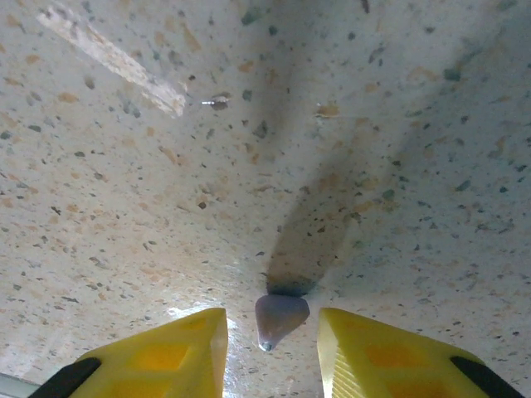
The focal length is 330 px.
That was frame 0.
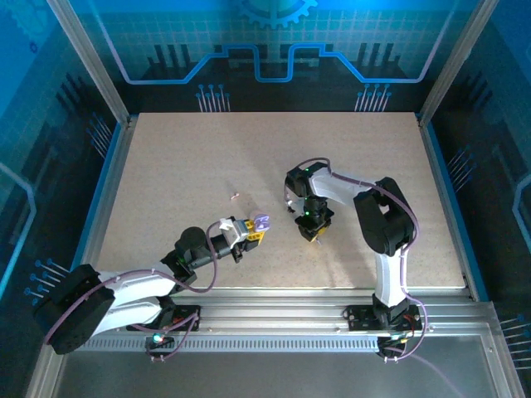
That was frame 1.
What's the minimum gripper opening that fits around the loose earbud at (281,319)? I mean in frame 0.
13 millimetres.
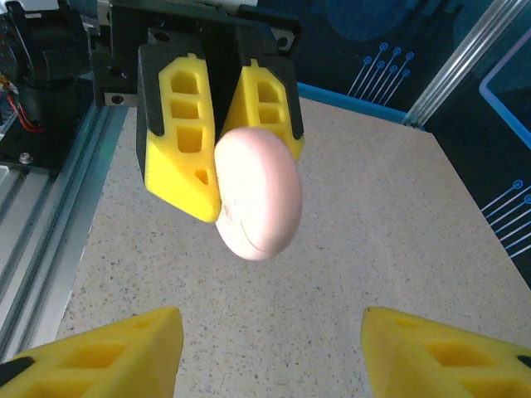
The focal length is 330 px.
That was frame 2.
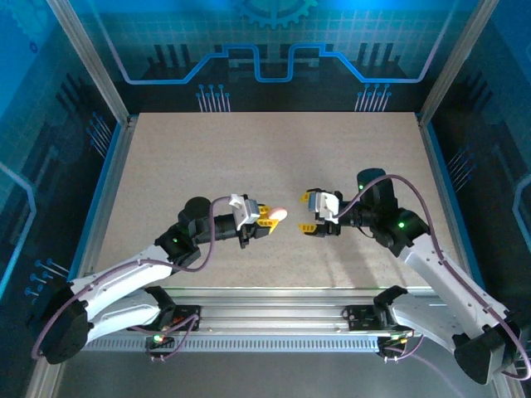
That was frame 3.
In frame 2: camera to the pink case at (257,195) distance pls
107 millimetres.
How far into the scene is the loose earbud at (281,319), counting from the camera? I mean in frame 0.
91 millimetres.
